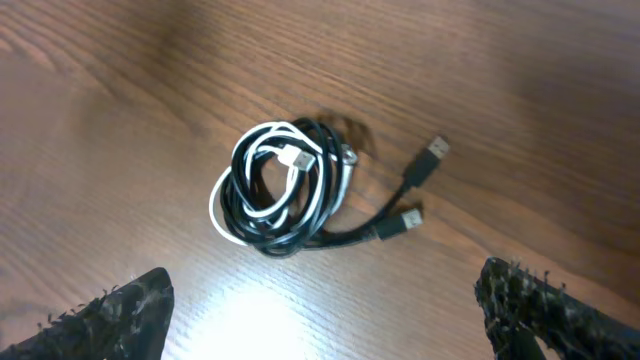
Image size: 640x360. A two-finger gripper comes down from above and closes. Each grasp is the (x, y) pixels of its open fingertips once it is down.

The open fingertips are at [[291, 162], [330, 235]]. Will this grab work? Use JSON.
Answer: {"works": false, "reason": "finger_hits_object"}

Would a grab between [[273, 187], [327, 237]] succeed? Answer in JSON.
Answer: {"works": true}

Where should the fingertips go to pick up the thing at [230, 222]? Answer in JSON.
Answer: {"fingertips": [[267, 170], [352, 225]]}

